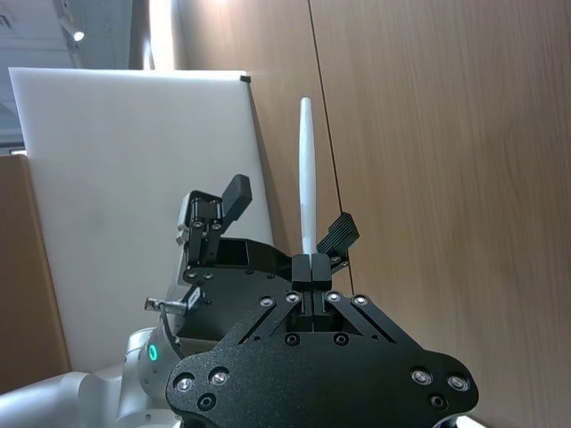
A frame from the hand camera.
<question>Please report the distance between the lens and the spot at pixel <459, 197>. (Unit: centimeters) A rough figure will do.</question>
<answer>The spot at pixel <459, 197> sits about 44 cm away.</answer>
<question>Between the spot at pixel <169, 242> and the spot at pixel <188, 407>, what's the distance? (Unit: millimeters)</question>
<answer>Close to 868 mm.</answer>
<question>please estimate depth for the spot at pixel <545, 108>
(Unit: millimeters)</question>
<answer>339 mm.</answer>
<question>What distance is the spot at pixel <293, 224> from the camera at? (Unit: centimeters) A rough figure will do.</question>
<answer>Approximately 89 cm.</answer>
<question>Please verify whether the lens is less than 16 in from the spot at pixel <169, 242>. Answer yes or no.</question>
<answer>no</answer>
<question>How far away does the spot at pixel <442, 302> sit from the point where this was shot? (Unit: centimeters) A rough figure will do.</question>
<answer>That's 49 cm.</answer>
